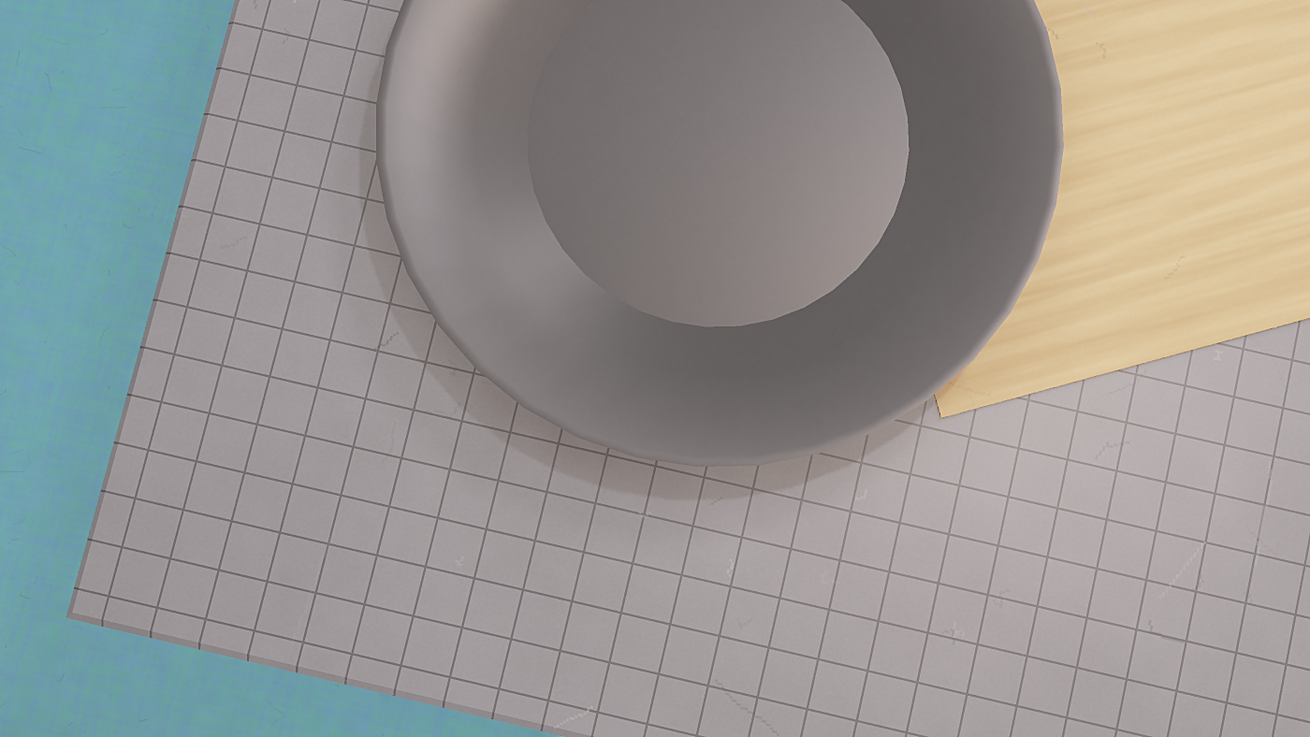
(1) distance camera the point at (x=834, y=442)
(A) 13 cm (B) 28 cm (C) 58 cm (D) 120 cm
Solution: (C)
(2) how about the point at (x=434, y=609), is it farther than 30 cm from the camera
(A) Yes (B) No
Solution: (A)
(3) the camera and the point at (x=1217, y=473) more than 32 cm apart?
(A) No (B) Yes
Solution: (B)
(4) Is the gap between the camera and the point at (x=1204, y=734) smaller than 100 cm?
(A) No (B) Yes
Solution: (B)
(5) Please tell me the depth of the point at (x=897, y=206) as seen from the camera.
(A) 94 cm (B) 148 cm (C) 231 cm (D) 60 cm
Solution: (D)
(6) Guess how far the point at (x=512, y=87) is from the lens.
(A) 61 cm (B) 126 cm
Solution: (A)
